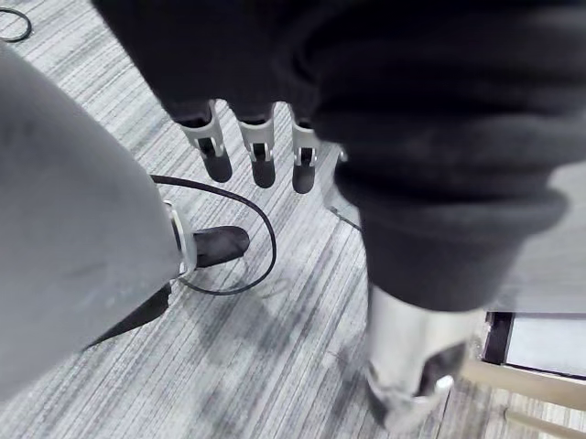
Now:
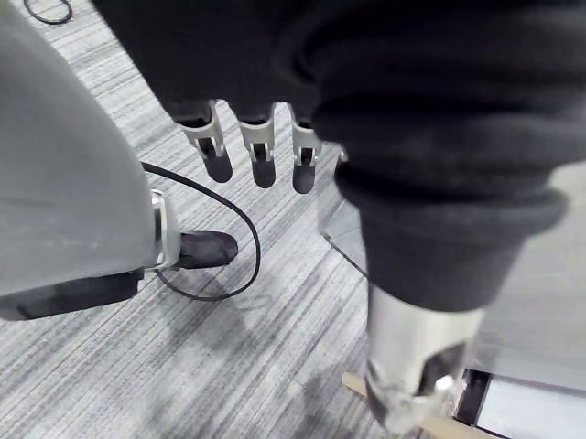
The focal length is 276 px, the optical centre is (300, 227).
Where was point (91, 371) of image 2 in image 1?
[135, 379]
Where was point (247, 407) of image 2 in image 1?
[287, 384]
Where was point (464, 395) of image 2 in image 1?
[490, 337]
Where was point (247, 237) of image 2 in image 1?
[256, 224]
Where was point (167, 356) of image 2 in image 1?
[203, 351]
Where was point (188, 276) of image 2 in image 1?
[206, 274]
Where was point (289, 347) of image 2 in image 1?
[316, 322]
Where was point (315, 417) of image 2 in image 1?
[352, 382]
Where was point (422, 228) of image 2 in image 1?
on the gripper
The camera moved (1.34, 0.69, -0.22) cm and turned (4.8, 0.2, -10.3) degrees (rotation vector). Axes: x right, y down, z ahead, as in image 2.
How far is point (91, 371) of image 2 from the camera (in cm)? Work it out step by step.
Match in image 1: (135, 379)
Lens distortion: small
Without the rotation = (135, 379) rotated by (-4.8, -0.2, 10.3) degrees = (98, 376)
Parallax in x = 98 - 91 = 7 px, too small to triangulate
Depth by eye: about 43.5 cm
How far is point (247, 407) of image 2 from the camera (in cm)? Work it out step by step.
Match in image 1: (287, 384)
Lens distortion: small
Without the rotation = (287, 384) rotated by (-4.8, -0.2, 10.3) degrees = (254, 411)
Parallax in x = 254 - 247 = 7 px, too small to triangulate
Depth by eye: about 49.7 cm
